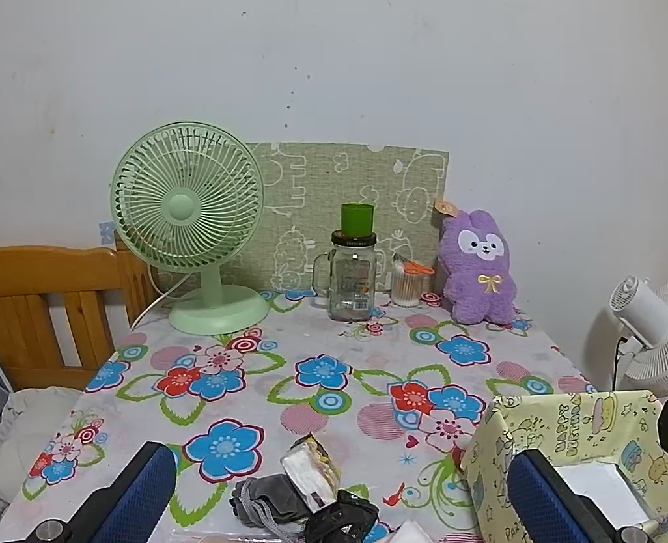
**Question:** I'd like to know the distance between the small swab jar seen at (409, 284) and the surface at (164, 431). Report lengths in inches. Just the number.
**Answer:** 18.9

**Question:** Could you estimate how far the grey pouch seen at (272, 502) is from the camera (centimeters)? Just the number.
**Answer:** 26.1

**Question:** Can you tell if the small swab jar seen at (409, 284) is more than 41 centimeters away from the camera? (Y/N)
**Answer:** Y

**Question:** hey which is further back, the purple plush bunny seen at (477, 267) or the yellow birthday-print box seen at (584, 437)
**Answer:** purple plush bunny

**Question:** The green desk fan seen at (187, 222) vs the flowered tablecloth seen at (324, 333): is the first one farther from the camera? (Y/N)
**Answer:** N

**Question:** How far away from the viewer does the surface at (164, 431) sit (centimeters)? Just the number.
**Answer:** 38.5

